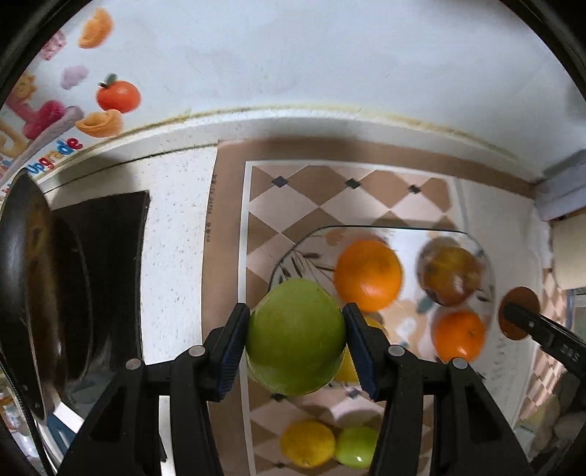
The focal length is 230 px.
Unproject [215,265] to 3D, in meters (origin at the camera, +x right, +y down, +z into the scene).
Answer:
(-0.084, 0.018, 0.231)

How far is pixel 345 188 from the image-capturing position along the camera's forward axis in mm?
247

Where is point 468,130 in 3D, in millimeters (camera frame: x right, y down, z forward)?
(238, -162, 205)

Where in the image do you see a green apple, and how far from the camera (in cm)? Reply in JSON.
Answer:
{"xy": [296, 337], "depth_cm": 8.6}

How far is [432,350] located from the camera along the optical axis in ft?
0.672

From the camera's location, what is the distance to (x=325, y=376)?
8.8cm

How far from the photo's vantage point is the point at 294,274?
0.701ft

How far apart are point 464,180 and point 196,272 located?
1.260 feet

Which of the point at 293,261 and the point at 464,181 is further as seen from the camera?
the point at 464,181

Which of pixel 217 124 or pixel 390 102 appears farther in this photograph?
pixel 217 124

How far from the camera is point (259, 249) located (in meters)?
0.234

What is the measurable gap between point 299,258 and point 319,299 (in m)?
0.114

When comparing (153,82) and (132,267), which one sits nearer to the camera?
(153,82)

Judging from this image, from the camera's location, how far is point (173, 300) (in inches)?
8.84

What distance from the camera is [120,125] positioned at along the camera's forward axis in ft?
0.633

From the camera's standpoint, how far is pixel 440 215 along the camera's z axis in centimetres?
24.3

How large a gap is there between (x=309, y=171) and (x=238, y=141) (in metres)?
0.099

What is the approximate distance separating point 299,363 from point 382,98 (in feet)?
0.833
